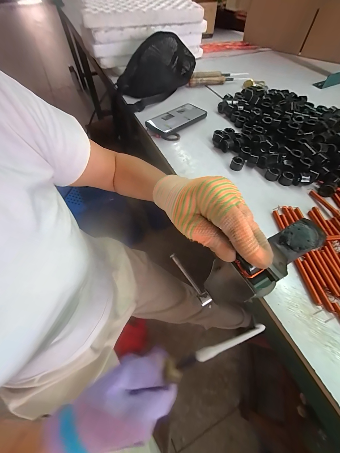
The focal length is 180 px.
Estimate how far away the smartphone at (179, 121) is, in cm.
49.1
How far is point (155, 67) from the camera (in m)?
0.515
